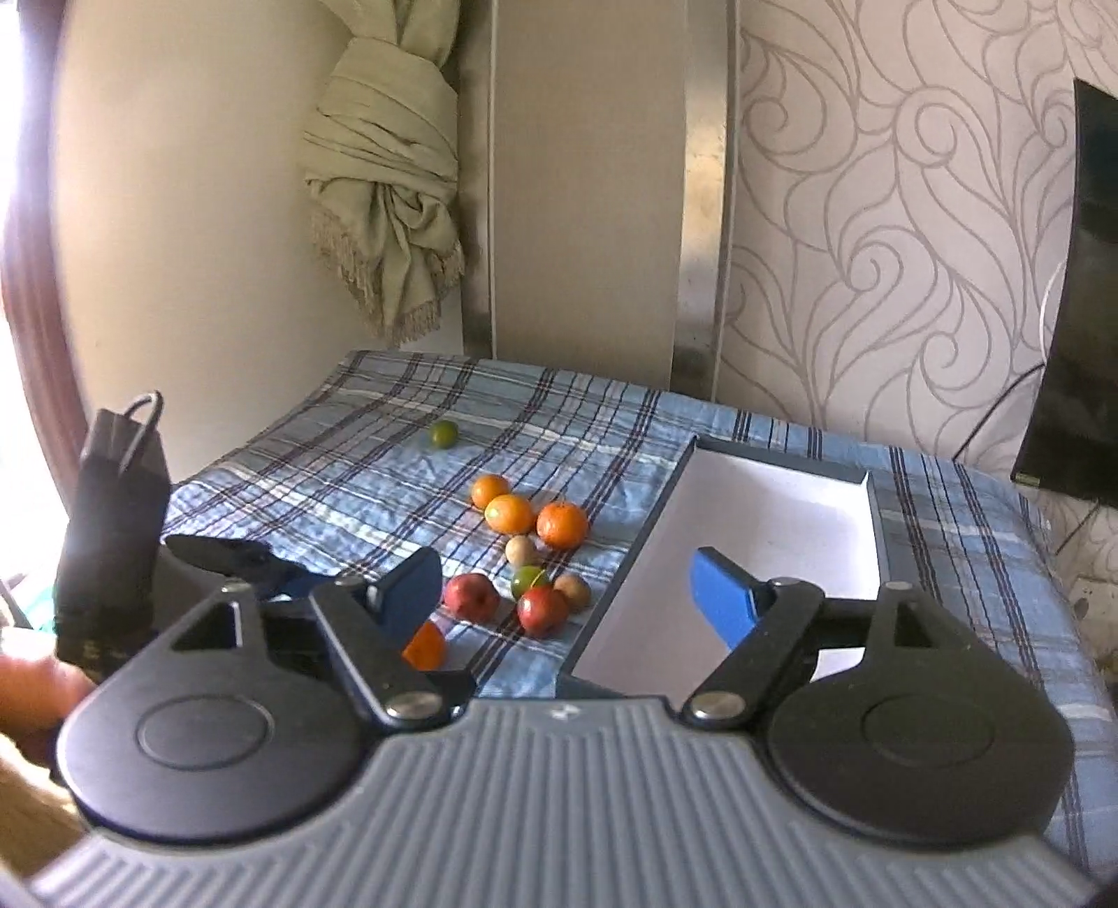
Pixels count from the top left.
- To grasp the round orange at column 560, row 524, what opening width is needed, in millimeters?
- 39 mm.
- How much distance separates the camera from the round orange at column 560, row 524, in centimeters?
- 37.7 cm.
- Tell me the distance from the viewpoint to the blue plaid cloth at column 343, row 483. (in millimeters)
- 454 mm.
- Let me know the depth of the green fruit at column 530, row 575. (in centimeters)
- 33.1 cm.
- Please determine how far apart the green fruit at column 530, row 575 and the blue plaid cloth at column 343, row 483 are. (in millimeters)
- 227 mm.
